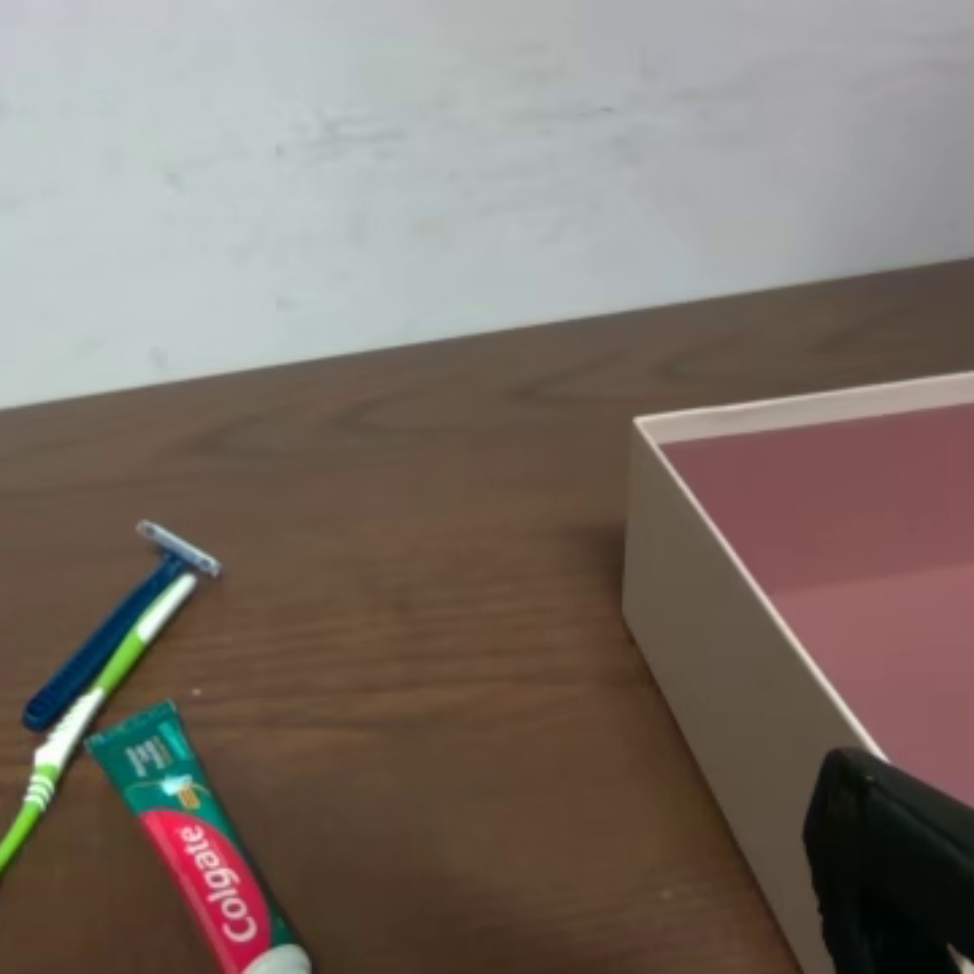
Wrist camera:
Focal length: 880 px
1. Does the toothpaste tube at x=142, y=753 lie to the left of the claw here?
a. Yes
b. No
a. Yes
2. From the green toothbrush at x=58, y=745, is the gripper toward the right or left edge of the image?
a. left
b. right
b. right
